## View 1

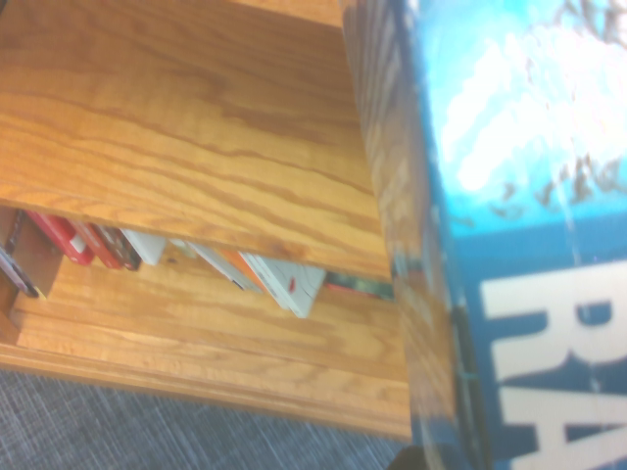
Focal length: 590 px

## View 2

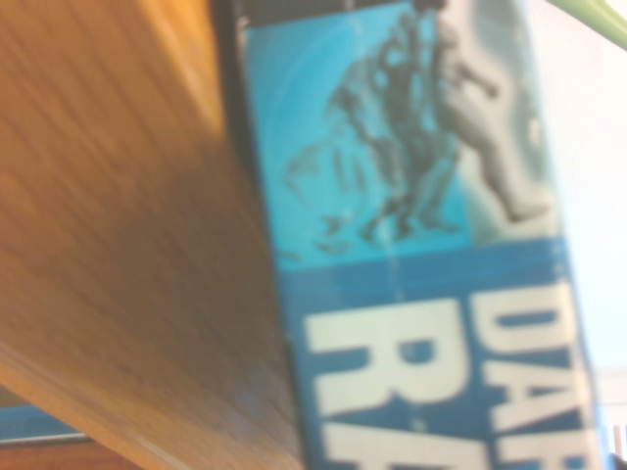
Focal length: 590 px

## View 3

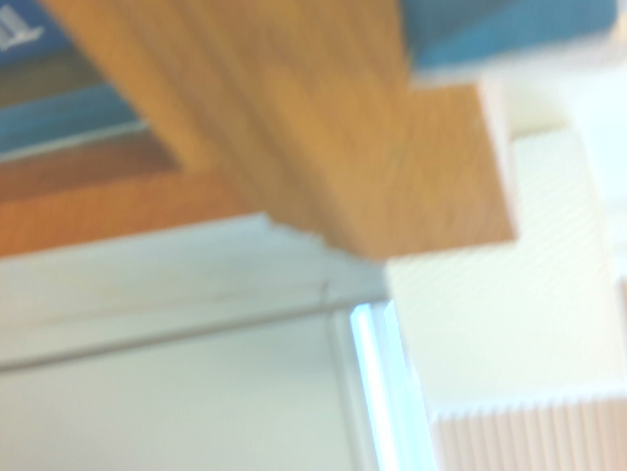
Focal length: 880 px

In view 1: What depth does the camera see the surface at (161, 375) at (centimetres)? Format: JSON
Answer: {"value_cm": 89.7}
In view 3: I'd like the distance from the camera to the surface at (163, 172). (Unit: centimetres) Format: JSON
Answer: {"value_cm": 29.1}
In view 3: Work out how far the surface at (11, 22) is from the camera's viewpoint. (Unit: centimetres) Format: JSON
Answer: {"value_cm": 29.0}
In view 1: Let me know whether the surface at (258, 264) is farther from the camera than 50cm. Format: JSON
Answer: {"value": true}
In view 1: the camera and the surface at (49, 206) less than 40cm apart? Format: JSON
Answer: {"value": false}
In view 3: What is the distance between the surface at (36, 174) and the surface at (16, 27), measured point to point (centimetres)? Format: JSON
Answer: {"value_cm": 5.2}
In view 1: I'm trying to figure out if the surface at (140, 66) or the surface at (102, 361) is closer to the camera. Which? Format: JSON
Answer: {"value": "surface at (140, 66)"}
